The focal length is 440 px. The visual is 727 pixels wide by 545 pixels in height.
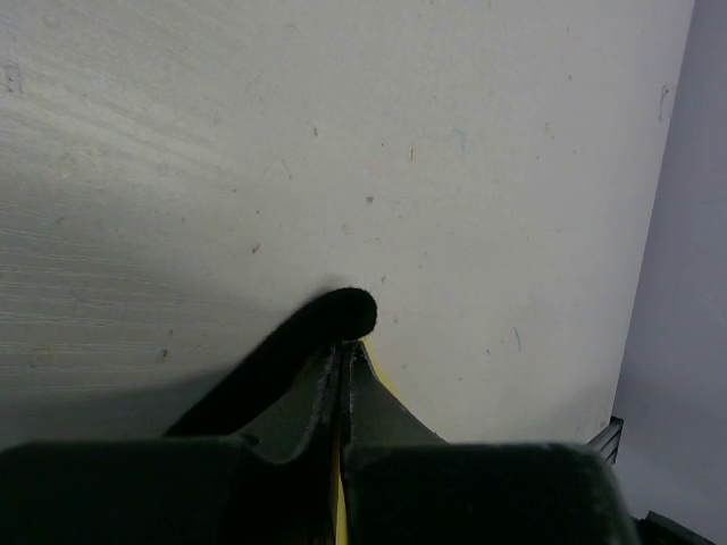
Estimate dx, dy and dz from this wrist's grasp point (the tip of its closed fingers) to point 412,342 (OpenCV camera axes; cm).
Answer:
(2.6, 0.4, 4.5)

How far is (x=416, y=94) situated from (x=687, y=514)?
0.757 metres

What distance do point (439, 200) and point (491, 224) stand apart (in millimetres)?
55

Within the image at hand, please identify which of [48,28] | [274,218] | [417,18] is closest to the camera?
[48,28]

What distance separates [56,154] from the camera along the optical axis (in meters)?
0.085

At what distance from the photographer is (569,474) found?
0.032m

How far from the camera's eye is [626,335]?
624 millimetres

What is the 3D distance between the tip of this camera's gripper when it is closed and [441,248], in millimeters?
74

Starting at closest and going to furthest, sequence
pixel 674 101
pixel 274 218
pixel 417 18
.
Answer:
pixel 274 218
pixel 417 18
pixel 674 101

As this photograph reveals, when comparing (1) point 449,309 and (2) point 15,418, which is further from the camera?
(1) point 449,309

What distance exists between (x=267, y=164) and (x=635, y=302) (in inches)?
28.06

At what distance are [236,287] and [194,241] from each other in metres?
0.018

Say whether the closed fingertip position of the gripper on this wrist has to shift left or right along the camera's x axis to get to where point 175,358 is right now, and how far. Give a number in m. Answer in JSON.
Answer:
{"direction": "left", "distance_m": 0.041}

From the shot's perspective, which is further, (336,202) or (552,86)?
(552,86)

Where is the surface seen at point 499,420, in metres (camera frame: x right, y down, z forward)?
(0.085, 0.095, 0.291)

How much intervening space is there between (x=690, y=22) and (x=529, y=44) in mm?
572

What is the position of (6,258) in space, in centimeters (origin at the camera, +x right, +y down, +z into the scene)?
(-6.8, -0.3, 8.1)

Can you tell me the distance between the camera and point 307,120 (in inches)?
5.11

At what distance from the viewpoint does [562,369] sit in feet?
1.288

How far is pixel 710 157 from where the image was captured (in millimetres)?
633

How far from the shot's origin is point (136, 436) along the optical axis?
10.6 centimetres

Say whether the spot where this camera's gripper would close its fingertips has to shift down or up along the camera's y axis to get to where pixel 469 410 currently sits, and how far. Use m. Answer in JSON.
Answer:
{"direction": "down", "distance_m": 0.052}

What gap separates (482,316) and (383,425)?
0.569 ft

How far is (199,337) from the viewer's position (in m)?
0.114

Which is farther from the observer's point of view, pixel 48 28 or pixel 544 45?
pixel 544 45

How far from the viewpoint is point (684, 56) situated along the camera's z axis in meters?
0.665

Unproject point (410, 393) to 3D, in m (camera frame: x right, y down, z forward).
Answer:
(0.018, 0.053, 0.199)
